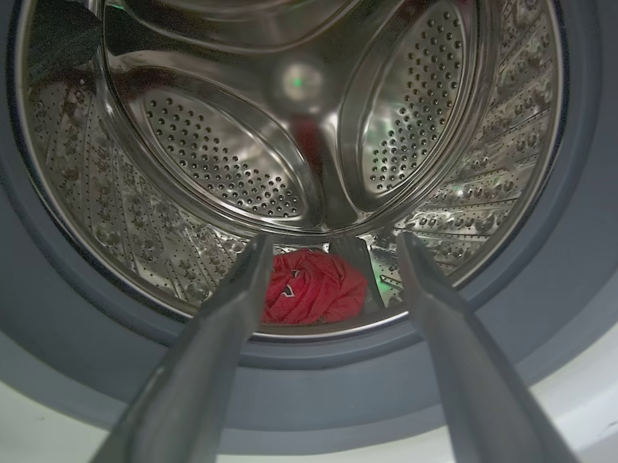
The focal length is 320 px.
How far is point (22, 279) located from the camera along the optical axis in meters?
0.155

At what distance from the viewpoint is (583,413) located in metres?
0.204

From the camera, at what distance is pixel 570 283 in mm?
179

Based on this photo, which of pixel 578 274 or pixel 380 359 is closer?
pixel 578 274

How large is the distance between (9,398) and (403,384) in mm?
244

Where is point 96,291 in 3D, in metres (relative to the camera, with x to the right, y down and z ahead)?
(-0.122, 0.035, 0.196)

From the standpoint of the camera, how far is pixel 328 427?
215 mm

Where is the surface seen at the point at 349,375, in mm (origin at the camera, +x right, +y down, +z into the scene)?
(31, 112, 248)

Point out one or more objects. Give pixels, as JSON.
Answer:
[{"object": "steel drum", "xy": [221, 161]}]

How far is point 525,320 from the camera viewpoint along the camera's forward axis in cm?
19.9

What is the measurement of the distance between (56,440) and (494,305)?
0.309m

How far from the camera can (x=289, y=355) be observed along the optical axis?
0.862 ft

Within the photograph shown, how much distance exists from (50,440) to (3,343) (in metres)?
0.104

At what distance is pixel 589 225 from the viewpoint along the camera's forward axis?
171 mm

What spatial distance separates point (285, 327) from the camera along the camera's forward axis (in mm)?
293

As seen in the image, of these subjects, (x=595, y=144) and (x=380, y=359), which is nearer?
(x=595, y=144)

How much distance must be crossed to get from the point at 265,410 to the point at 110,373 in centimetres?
9.4
